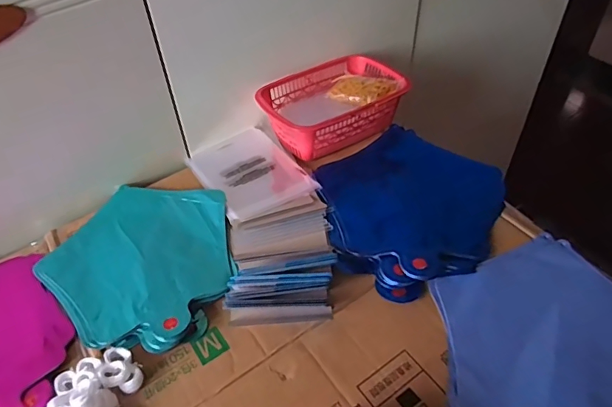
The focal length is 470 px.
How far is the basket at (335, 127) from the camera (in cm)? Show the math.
Opposite edges: (273, 131), (404, 76)
Actual size: about 22.2 cm
Size in pixels = sqrt((404 - 273)^2 + (131 - 76)^2) = 142 px
Distance = focal length * actual size / size in pixels = 470 * 22.2 / 142 = 73.5 cm
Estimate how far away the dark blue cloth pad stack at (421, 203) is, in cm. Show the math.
Opposite edges: (318, 191), (505, 191)
Actual size: about 24.4 cm
Size in pixels = 505 - 318 = 187 px
Distance = focal length * actual size / size in pixels = 470 * 24.4 / 187 = 61.3 cm
